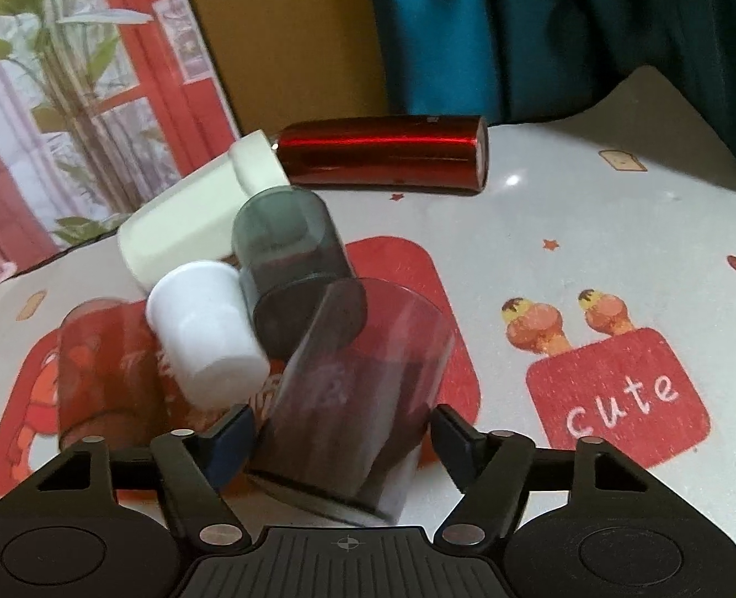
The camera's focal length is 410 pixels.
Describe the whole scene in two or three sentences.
A black two-fingered gripper reaches over a pale surface printed with red patches and small cartoon pictures, with a clear cup between its fingers. Around it are other cups and cylindrical containers, some see-through and some opaque, including a shiny red one. Behind them are a dark teal cloth, a brown panel and a picture with plants and red frames.
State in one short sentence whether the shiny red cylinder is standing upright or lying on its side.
The shiny red cylinder is lying on its side.
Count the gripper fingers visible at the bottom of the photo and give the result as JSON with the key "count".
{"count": 2}
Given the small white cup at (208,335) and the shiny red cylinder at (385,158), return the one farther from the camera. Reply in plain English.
Given the small white cup at (208,335) and the shiny red cylinder at (385,158), the farther one from the lens is the shiny red cylinder.
